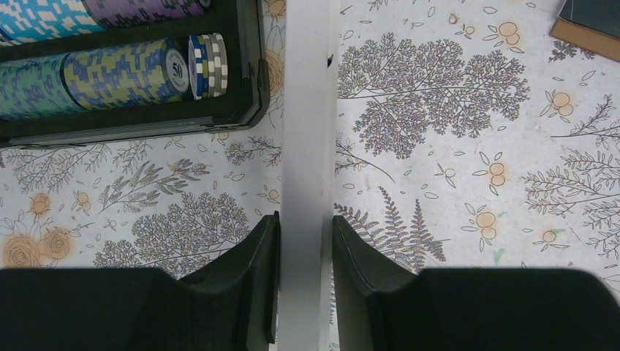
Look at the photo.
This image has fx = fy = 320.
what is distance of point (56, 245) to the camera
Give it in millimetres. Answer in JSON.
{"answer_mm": 283}

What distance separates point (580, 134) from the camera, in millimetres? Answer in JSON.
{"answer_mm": 210}

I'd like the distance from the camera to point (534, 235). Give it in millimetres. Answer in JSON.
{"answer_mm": 218}

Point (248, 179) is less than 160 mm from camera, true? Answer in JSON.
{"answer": false}

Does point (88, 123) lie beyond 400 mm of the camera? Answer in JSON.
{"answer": false}

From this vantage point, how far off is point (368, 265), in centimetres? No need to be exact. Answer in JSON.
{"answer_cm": 8}

